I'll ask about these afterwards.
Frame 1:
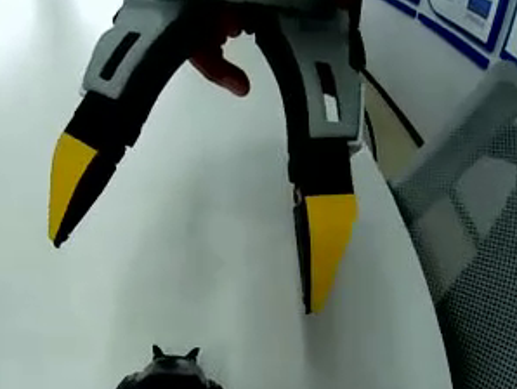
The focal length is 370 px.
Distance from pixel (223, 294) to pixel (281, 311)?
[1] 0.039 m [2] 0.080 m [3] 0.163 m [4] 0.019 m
[1]

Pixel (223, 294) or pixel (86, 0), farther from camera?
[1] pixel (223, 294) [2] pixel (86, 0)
[2]

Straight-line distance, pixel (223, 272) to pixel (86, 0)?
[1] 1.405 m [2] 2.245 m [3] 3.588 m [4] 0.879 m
[4]

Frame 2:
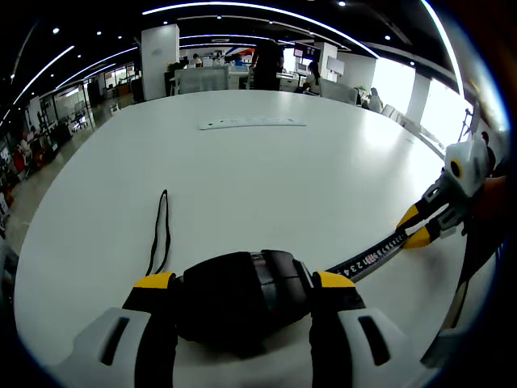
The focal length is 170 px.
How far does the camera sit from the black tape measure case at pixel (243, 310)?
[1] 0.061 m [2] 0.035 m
[1]

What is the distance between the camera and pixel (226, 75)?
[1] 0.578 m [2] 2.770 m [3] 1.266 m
[3]

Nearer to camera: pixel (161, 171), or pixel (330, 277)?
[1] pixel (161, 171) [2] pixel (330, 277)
[2]

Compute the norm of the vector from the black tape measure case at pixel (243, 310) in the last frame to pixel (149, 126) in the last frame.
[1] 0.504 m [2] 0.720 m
[1]

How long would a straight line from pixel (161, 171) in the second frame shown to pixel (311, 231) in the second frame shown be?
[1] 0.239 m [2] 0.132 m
[1]

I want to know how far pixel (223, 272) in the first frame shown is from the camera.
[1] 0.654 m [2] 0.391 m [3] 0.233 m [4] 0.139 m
[3]

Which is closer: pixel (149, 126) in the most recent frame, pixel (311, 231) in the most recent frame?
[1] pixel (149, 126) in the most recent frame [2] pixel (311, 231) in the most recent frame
[2]

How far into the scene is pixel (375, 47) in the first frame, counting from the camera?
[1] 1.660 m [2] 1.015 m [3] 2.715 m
[3]

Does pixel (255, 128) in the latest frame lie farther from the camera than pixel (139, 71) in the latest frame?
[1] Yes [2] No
[2]

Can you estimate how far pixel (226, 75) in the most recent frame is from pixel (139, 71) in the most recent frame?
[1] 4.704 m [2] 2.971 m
[1]

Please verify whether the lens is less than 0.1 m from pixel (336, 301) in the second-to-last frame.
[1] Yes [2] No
[2]

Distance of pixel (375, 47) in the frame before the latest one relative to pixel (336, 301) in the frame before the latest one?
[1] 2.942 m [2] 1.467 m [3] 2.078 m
[1]

